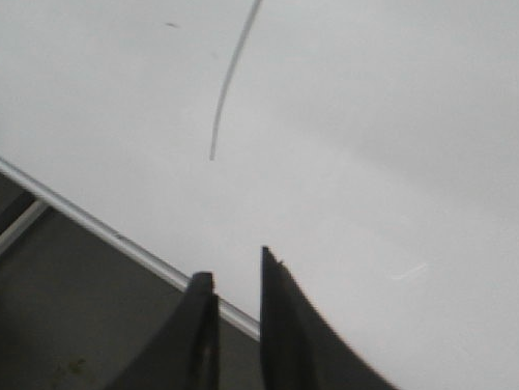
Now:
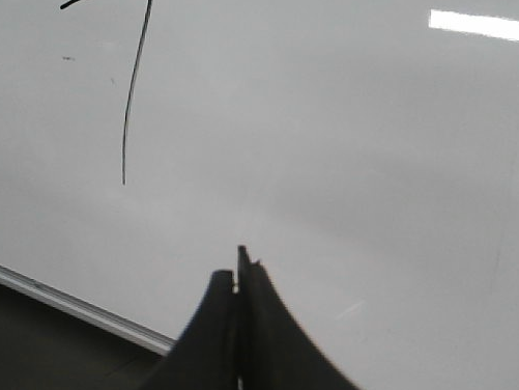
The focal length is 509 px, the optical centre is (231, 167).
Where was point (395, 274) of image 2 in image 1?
[487, 312]
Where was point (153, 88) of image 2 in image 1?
[256, 70]
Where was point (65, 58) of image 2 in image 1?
[169, 23]
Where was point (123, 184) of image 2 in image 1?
[211, 159]
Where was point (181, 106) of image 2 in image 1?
[283, 94]
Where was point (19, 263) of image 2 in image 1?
[106, 216]
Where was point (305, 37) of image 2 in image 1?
[434, 45]
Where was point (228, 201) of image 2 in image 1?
[318, 201]
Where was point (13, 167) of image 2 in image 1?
[108, 124]
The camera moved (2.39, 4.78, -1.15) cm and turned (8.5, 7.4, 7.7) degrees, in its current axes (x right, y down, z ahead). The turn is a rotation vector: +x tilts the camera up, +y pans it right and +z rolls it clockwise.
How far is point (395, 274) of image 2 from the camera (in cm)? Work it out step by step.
In image 1: (487, 312)
Lens distortion: small
Corrected for the turn = (487, 312) rotated by (-8.5, -7.4, -7.7) degrees = (441, 355)
Shift in y = 355 - 274 = 81 px
Pixels from centre = 355 - 167 = 188 px
Depth = (focal length * move down - pixels from centre * move ahead) / shift = (509 * 4.78 - 188 * (-1.15)) / 81 = (2433.02 - (-216.2)) / 81 = 2649.22 / 81 = 32.7 cm
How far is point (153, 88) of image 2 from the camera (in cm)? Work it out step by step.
In image 1: (256, 70)
Lens distortion: small
Corrected for the turn = (256, 70) rotated by (-8.5, -7.4, -7.7) degrees = (182, 148)
Shift in y = 148 - 88 = 60 px
Pixels from centre = 148 - 167 = -19 px
Depth = (focal length * move down - pixels from centre * move ahead) / shift = (509 * 4.78 - (-19) * (-1.15)) / 60 = (2433.02 - 21.85) / 60 = 2411.17 / 60 = 40.2 cm
